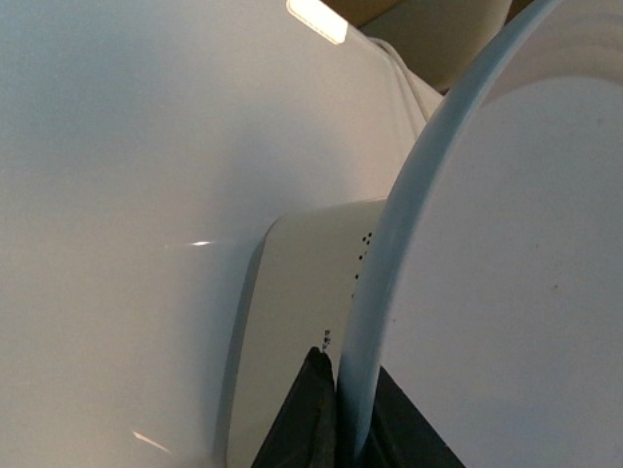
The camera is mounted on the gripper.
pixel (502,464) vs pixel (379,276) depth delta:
6.0 cm
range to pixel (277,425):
7.6 cm
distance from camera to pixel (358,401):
8.1 cm
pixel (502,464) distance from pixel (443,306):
5.5 cm
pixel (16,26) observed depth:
36.7 cm
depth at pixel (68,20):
39.3 cm
